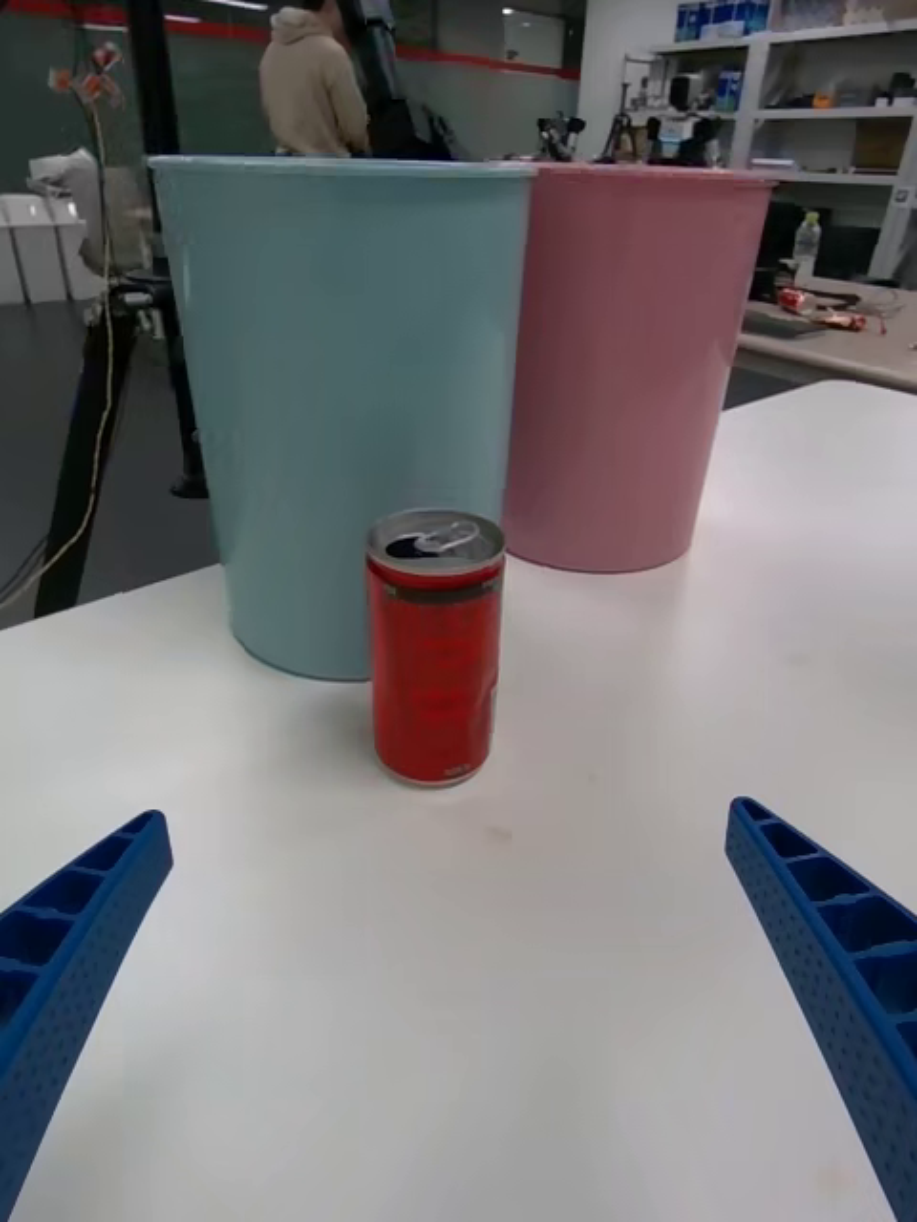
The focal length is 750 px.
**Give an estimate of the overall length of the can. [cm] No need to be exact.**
Best guess, 11 cm.

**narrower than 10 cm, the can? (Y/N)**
Y

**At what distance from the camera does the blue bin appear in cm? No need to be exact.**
It's 29 cm away.

